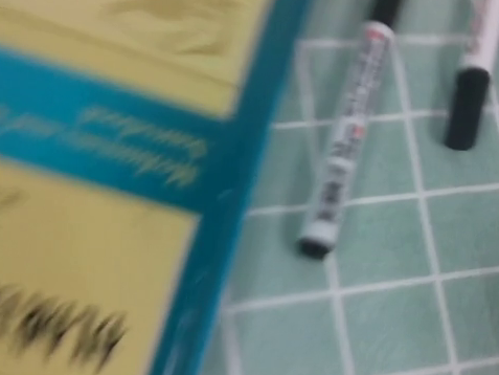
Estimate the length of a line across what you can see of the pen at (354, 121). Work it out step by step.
True size: about 1.3 cm
Edges: (338, 116), (366, 125)
Size in pixels = sqrt((366 - 338)^2 + (125 - 116)^2) = 29 px
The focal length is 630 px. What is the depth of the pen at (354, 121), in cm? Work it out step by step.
Distance = focal length * true size / size in pixels = 630 * 1.3 / 29 = 28.2 cm
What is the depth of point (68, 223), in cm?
23.5
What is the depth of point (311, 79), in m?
0.29
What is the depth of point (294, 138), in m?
0.28
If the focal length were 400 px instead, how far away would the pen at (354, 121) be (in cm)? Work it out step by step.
Distance = focal length * true size / size in pixels = 400 * 1.3 / 29 = 17.9 cm
